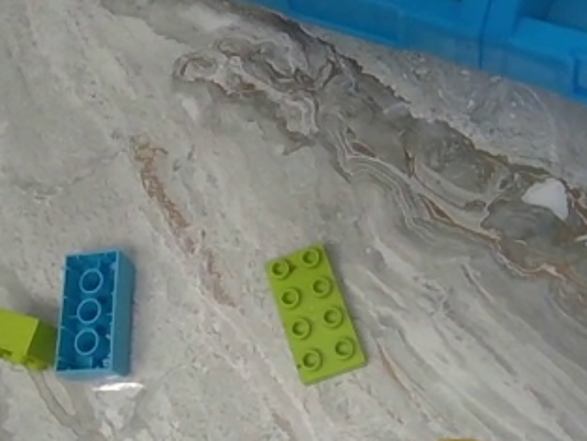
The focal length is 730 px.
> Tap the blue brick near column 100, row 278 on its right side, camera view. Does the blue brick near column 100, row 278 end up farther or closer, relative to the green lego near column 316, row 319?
farther
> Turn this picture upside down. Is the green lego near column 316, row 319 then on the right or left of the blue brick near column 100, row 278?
left
